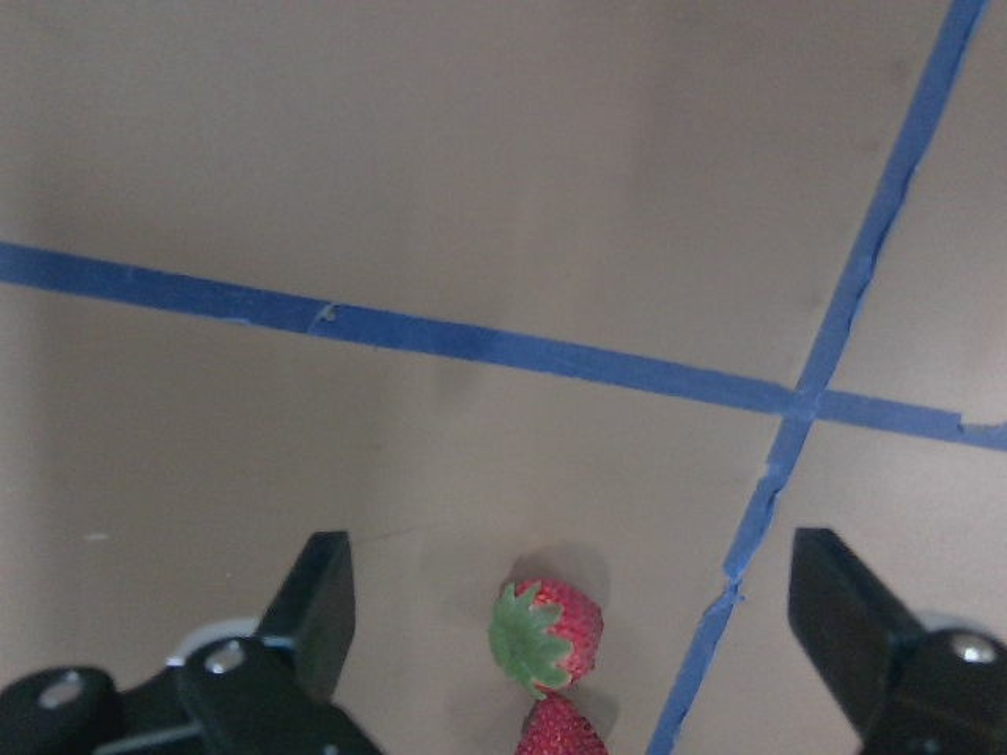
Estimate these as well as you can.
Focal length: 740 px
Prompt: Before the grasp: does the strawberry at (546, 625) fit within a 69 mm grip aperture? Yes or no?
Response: yes

